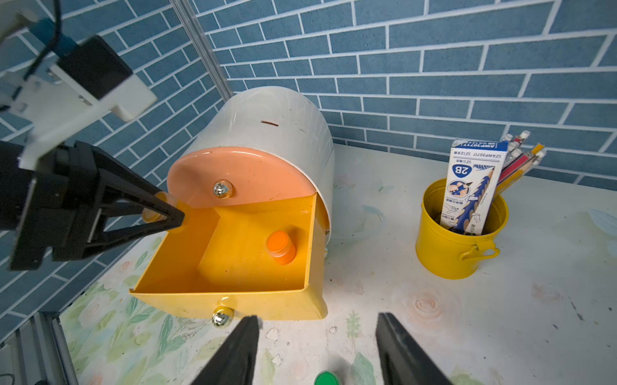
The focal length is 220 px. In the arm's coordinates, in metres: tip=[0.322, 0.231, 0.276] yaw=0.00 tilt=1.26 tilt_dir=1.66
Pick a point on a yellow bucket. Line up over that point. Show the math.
Yellow bucket: at (451, 253)
Where the gripper would land: below the image
Error right in the image ≈ 0.141 m
Error up in the image ≈ 0.129 m
Image right, in the arm's axes = (cos(yaw), sin(yaw)) = (cos(0.00), sin(0.00)) = (1.000, 0.000)
Image up, in the arm's axes = (-sin(yaw), cos(yaw)) = (0.000, 1.000)
Move = error right × image right + error up × image up = 0.141 × (1.000, 0.000) + 0.129 × (0.000, 1.000) = (0.141, 0.129) m
New position = tip + move = (0.322, 0.231) + (0.141, 0.129) = (0.463, 0.360) m
Length of the move = √(0.141² + 0.129²) = 0.191 m
Lined up before the move (within 0.02 m)? 0.191 ≥ 0.02, so no
